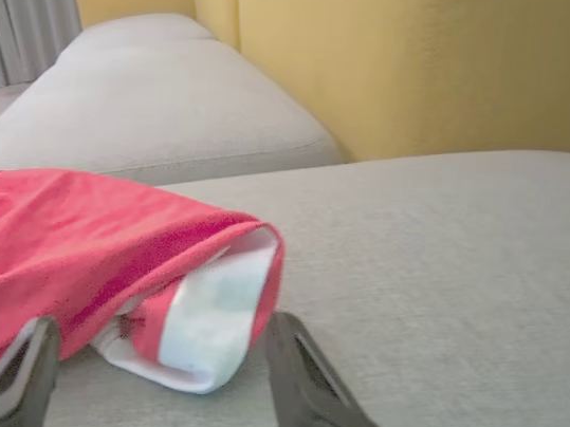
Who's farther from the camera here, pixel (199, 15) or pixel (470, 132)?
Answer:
pixel (199, 15)
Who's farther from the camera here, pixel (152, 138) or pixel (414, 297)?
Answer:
pixel (152, 138)
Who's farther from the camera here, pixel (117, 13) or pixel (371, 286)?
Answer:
pixel (117, 13)
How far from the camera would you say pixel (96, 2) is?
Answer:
282.2 centimetres
